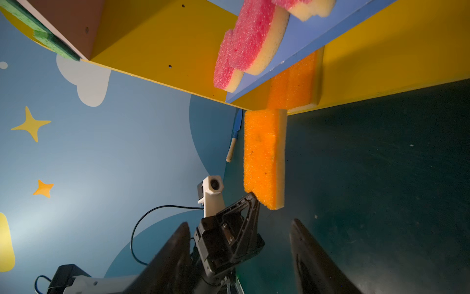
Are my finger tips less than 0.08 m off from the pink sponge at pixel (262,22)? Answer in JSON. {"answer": false}
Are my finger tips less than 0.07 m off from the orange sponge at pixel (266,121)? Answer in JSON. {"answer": false}
